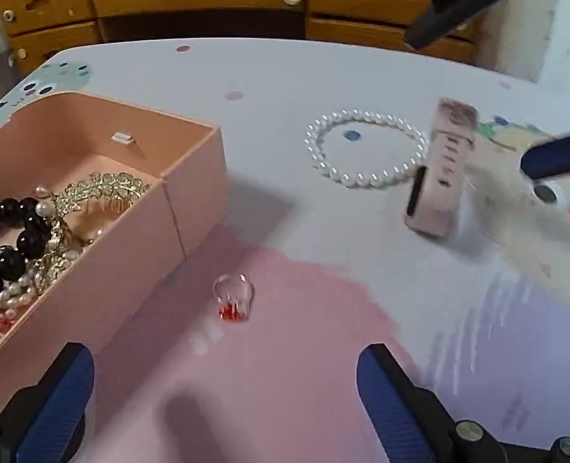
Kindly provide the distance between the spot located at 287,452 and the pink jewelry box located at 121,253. 9.2 centimeters
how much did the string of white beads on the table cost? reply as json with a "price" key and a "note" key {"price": null, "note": "can't tell the price from the photo"}
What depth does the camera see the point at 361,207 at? 19.4 centimeters
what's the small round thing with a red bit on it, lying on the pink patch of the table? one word ring
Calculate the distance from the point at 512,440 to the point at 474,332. 4.9 centimeters
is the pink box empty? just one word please no
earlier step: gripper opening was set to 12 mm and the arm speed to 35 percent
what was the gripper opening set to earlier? the gripper opening was set to 12 mm.
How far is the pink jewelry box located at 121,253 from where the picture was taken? 13.2 centimeters
